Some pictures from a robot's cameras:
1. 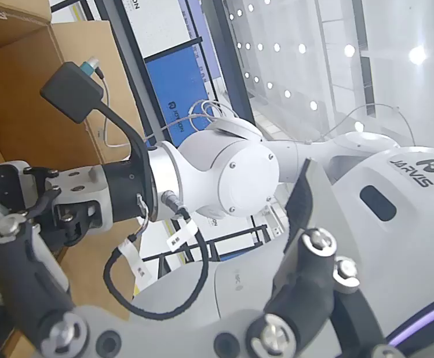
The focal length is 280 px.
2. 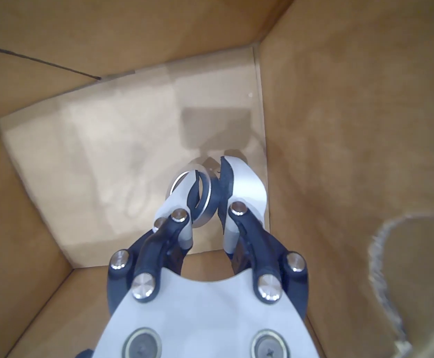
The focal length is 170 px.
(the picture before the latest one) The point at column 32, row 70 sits 0.34 metres from the camera.
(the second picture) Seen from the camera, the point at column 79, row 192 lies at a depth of 0.19 metres.
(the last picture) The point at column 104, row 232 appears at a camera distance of 0.21 metres.
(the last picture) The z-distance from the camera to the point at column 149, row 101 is 0.15 metres.
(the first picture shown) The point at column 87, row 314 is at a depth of 0.06 metres.
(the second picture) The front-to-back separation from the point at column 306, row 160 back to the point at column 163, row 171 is 0.08 metres.
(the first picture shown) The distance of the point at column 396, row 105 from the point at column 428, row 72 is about 0.69 metres.
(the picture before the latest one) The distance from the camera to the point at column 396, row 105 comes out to 5.20 metres.
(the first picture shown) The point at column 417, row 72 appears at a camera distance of 4.77 metres.
